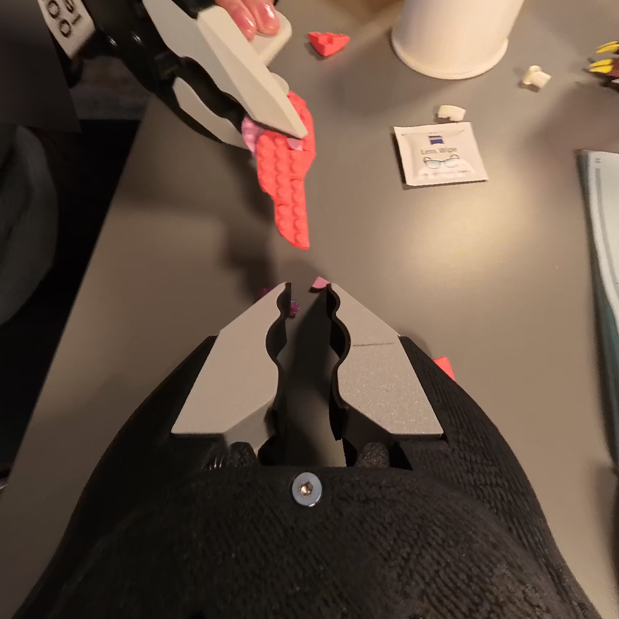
[request] What's the depth of the wing-shaped assembly at column 288, row 187 in this frame? [millimetres]
[reply] Around 134 millimeters.
[request] How far from the white cup at column 448, row 36 is the booklet at column 603, row 251? [millimetres]
[reply] Around 177 millimeters.
[request] Quick one: how much further out is the coral wedge brick at column 328, row 42 than the white cup at column 448, row 36? [millimetres]
[reply] Around 28 millimeters.
[request] How far back from the lens is the booklet at column 603, row 251? [millimetres]
[reply] Around 155 millimeters.
[request] How much farther into the scene does the wipe sachet at column 438, row 154 lie than the spot at pixel column 590, row 557? [millimetres]
[reply] Around 63 millimeters.
[request] How far is the coral wedge brick at column 328, row 42 located from the wipe sachet at column 438, row 154? [millimetres]
[reply] Around 136 millimeters.
